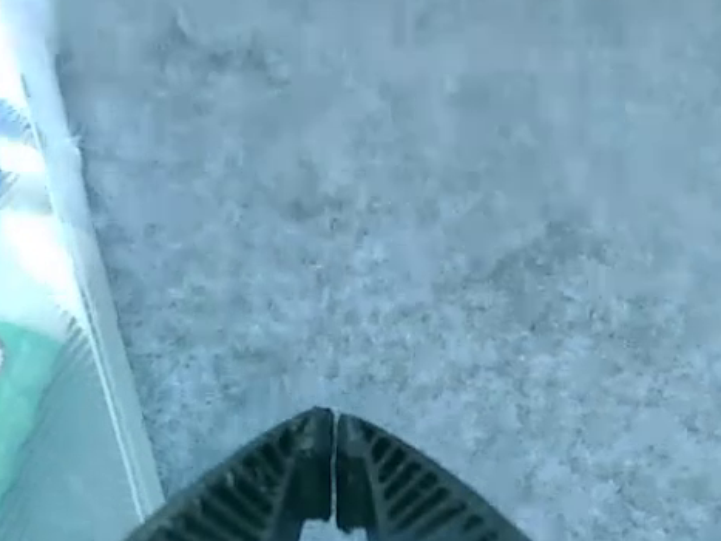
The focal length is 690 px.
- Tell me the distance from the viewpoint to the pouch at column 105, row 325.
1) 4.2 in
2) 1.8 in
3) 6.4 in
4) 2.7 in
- 3
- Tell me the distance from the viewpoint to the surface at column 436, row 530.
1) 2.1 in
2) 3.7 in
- 2
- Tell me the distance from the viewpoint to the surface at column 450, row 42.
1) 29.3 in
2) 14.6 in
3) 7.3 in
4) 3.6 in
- 3
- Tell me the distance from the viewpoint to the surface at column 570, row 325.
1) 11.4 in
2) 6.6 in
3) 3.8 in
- 2
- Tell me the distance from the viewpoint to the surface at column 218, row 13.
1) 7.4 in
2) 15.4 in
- 1
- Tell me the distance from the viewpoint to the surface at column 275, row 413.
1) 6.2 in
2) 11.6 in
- 1
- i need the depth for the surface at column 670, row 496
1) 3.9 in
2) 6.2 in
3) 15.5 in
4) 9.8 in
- 2
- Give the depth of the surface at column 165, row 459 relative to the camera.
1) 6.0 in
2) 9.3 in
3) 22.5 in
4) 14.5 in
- 1
